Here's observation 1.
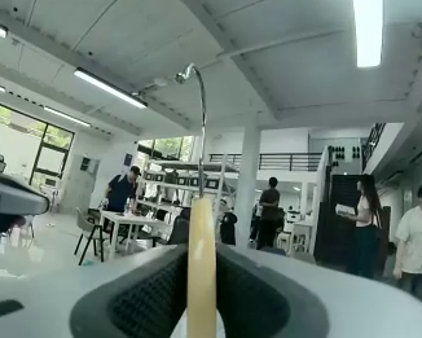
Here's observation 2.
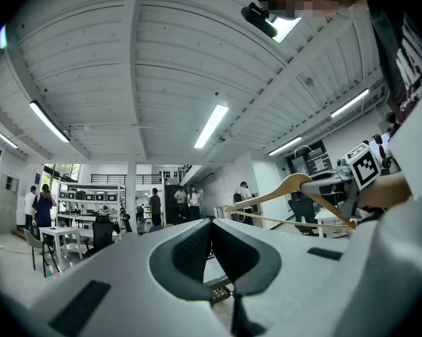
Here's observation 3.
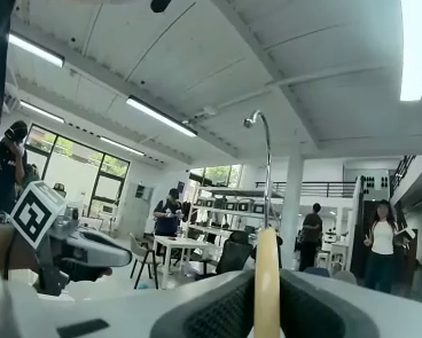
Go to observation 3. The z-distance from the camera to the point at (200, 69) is 1.98 meters.
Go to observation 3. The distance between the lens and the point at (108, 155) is 5.70 meters.
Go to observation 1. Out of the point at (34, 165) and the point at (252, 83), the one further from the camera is the point at (34, 165).
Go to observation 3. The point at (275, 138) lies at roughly 3.01 meters from the camera.
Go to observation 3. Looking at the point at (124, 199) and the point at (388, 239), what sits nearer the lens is the point at (388, 239).
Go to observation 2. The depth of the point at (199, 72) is 1.13 meters.
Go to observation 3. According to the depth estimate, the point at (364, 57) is 1.02 meters from the camera.
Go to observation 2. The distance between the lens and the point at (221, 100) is 1.64 meters.
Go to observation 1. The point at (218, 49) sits 1.67 meters from the camera.
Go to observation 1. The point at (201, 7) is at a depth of 1.35 meters.
